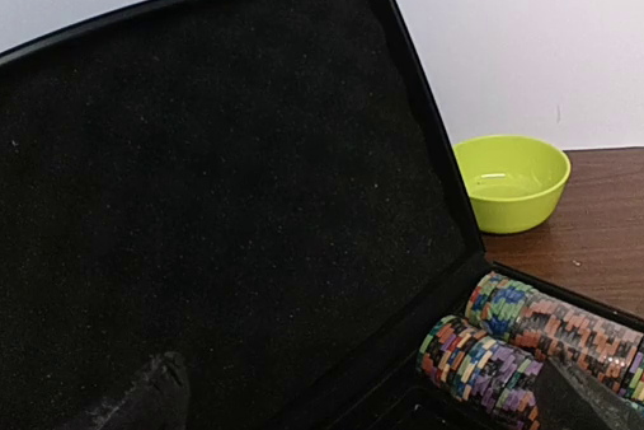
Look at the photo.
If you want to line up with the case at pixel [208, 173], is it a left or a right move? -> left
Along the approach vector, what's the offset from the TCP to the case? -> 10 cm
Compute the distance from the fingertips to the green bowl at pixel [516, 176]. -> 32 cm
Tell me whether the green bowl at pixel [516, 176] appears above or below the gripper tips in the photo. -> above
